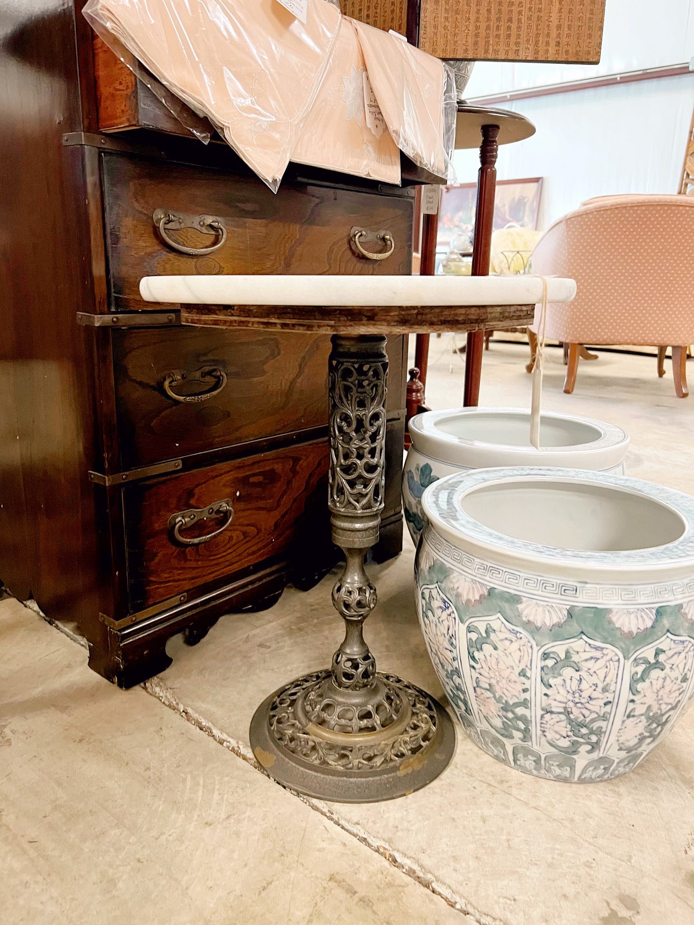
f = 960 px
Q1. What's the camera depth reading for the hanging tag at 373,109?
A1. 120.7 cm

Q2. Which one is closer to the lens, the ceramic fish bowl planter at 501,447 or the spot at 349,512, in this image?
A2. the spot at 349,512

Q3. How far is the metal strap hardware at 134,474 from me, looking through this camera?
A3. 111.2 cm

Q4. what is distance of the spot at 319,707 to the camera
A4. 109.5 cm

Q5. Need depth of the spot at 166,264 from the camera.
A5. 109.7 cm

